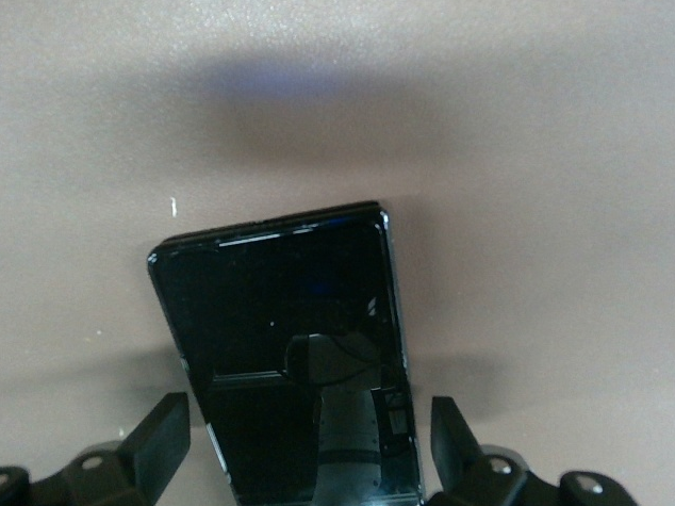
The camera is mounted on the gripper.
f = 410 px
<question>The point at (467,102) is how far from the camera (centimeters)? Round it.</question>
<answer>11 cm</answer>
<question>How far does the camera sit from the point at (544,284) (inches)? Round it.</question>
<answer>5 in</answer>
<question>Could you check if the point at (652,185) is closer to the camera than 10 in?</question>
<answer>yes</answer>
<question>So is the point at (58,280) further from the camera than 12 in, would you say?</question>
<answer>no</answer>
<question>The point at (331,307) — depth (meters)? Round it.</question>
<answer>0.13 m</answer>
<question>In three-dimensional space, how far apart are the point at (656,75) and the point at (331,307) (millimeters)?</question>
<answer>112 mm</answer>
